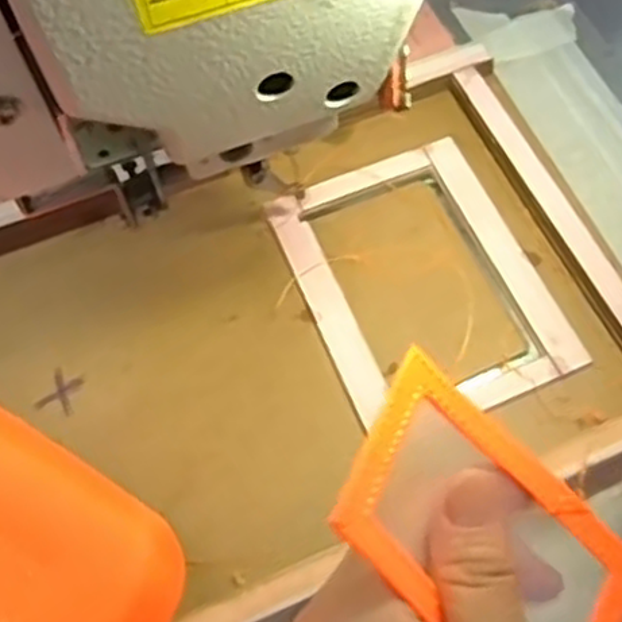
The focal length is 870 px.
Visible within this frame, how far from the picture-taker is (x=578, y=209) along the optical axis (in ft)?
1.201

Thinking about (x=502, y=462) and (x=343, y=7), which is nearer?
(x=343, y=7)

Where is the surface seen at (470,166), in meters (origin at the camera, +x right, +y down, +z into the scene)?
(0.072, -0.065, 0.387)

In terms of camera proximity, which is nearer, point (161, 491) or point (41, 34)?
point (41, 34)

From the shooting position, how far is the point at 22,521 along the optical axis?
303 mm

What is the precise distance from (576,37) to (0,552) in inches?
13.30

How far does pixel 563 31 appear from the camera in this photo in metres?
0.421

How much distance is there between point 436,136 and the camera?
39.7cm

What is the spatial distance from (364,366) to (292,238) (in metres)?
0.067

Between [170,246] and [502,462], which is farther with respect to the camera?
[170,246]

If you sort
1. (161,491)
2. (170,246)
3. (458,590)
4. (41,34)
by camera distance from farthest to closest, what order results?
(170,246) > (161,491) > (458,590) > (41,34)

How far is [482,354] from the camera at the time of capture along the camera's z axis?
347 mm

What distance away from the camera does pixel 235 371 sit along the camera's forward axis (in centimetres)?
35.2

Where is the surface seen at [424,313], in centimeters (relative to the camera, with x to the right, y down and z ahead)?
(4.7, 0.1, 35.7)

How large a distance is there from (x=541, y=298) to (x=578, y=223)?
0.036 meters

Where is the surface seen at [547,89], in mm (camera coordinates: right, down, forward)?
(114, -106, 405)

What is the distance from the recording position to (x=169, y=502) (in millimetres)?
329

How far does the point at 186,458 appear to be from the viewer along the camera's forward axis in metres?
0.337

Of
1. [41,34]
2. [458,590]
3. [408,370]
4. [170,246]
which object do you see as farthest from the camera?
[170,246]

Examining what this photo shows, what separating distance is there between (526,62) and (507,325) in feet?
0.473

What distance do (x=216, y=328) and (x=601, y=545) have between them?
0.562ft

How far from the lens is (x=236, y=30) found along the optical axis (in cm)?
22.2

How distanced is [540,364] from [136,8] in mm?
210
